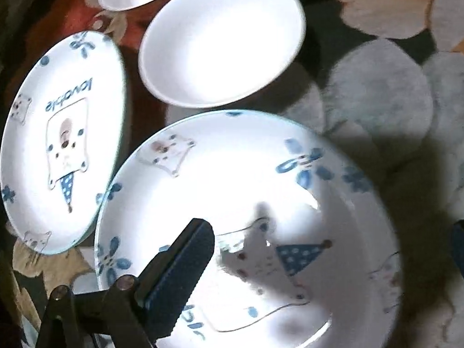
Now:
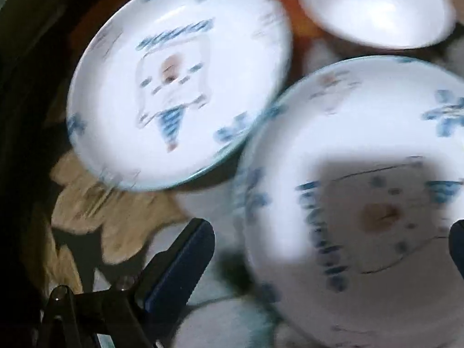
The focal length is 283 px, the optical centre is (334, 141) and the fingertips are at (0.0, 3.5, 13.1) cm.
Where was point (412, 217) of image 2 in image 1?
[262, 282]
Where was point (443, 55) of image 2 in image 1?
[325, 77]
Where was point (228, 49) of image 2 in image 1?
[100, 111]
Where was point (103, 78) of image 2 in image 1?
[23, 144]
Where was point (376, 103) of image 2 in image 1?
[217, 161]
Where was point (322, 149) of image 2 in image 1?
[170, 214]
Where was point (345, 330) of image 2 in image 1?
out of view
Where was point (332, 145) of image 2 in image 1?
[179, 209]
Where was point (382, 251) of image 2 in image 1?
[234, 313]
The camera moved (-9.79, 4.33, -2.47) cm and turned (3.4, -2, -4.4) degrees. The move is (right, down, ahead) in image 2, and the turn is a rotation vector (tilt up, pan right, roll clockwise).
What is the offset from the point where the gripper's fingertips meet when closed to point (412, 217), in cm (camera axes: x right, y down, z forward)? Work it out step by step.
In image 1: (262, 282)
Lens distortion: too large to triangulate
Depth ≈ 17.6 cm
Right of the camera ≈ 5.1 cm
Down from the camera ≈ 5.0 cm
From the fingertips = (right, down, depth) − fingertips = (5.1, 5.0, 17.6) − (0.0, 3.5, 13.1) = (5.1, 1.5, 4.5) cm
Would closing now pinch that exact spot? no
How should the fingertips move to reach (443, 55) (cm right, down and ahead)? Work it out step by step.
In image 1: (325, 77)
Lens distortion: too large to triangulate
Depth ≈ 23.4 cm
Right of the camera ≈ 9.9 cm
Down from the camera ≈ -7.8 cm
From the fingertips = (right, down, depth) − fingertips = (9.9, -7.8, 23.4) − (0.0, 3.5, 13.1) = (9.9, -11.3, 10.3) cm
Would closing now pinch that exact spot? no
